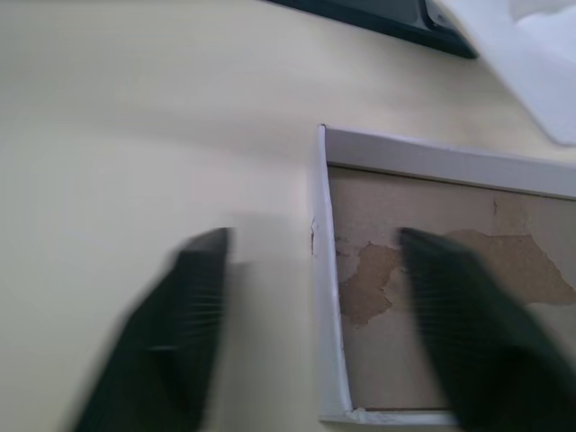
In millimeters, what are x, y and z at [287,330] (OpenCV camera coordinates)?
(1, 34, 105)

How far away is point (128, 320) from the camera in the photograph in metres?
0.067

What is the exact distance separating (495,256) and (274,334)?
9.2 cm

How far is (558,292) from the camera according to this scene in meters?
0.136

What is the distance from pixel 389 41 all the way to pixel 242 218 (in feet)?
0.495

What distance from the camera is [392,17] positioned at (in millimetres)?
199

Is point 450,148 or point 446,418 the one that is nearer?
point 446,418

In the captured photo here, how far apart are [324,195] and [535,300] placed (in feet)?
0.308

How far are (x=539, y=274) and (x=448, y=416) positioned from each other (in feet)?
0.284

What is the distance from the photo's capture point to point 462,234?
13.5 centimetres

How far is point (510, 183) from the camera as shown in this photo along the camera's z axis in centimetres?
14.5

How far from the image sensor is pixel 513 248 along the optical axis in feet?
0.455

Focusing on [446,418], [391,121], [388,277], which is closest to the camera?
[446,418]

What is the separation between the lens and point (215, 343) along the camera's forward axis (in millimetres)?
78

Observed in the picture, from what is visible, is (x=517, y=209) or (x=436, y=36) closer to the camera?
(x=517, y=209)

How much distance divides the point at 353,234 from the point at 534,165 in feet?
0.277

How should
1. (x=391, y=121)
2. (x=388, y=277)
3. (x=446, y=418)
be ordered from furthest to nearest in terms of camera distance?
(x=391, y=121), (x=388, y=277), (x=446, y=418)

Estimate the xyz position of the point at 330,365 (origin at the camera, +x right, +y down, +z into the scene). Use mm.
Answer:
(12, 38, 89)

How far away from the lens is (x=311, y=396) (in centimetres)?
9.6

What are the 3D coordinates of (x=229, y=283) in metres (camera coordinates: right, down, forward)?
(-0.016, 0.019, 0.102)

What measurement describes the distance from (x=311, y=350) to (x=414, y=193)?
0.071 metres

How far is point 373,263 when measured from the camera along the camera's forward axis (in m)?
0.115

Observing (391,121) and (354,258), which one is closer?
(354,258)
